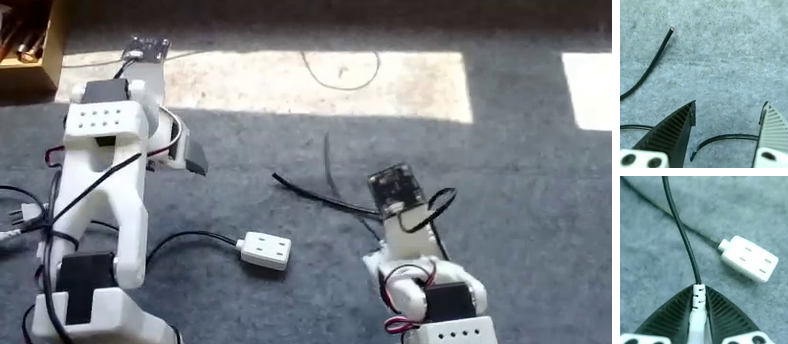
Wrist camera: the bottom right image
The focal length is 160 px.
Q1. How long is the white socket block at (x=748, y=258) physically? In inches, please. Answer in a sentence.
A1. The longest side of the white socket block at (x=748, y=258) is approximately 2.3in.

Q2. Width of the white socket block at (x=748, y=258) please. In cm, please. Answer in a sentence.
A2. The white socket block at (x=748, y=258) is roughly 3.2cm across.

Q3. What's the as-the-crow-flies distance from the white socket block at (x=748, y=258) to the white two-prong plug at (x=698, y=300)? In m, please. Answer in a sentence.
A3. The white socket block at (x=748, y=258) and the white two-prong plug at (x=698, y=300) sit about 0.066m from each other.

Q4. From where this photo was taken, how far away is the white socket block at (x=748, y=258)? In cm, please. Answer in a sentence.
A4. From the lens, the white socket block at (x=748, y=258) is about 15.0cm away.

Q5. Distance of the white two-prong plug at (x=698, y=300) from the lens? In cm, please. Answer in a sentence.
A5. The range from the camera to the white two-prong plug at (x=698, y=300) is 11.2cm.

